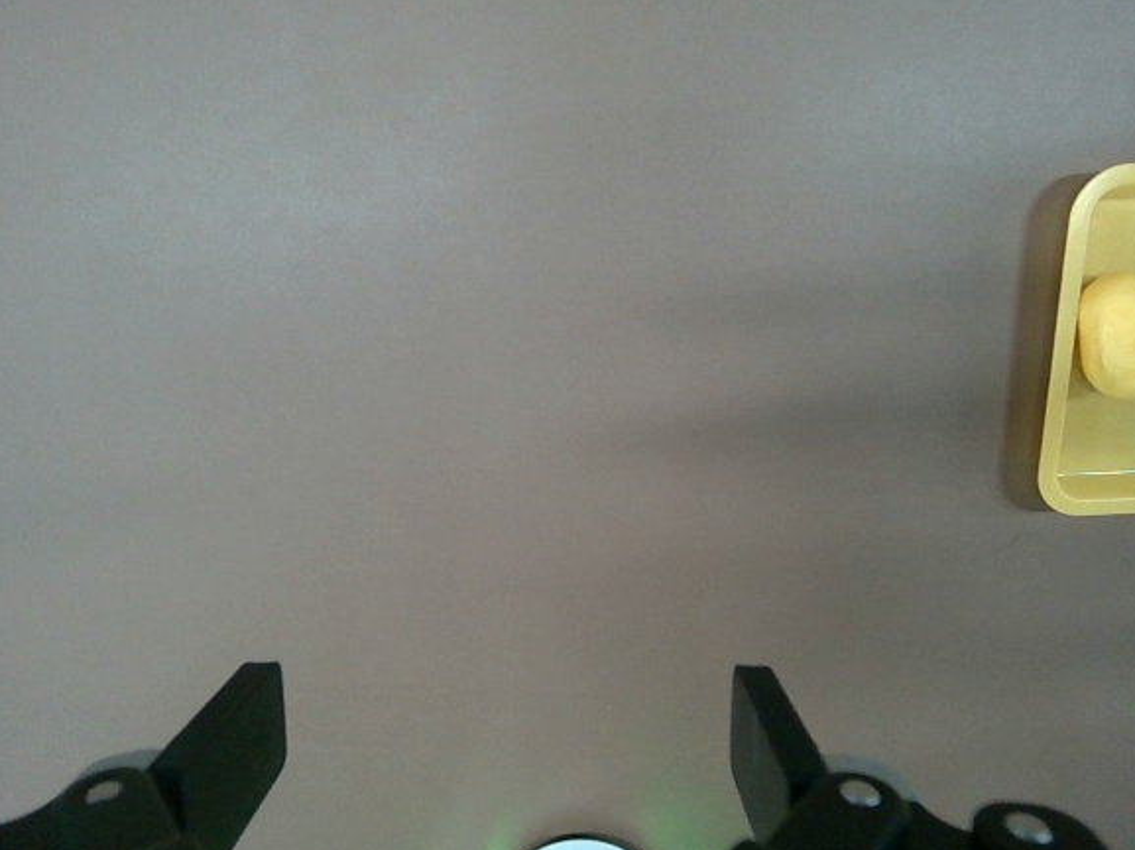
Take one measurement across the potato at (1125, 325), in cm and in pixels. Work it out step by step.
Physical size ≈ 9.1 cm
Edges: (1125, 274), (1125, 400)
Size in the image = 400 - 274 = 126 px
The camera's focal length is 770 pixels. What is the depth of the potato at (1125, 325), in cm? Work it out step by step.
Depth = focal length × physical size / size in the image = 770 × 9.1 / 126 = 55.6 cm
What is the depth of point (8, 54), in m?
0.533
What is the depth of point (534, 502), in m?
0.610
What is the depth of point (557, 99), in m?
0.538
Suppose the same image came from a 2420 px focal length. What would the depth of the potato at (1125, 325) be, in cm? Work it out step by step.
Depth = focal length × physical size / size in the image = 2420 × 9.1 / 126 = 174.8 cm
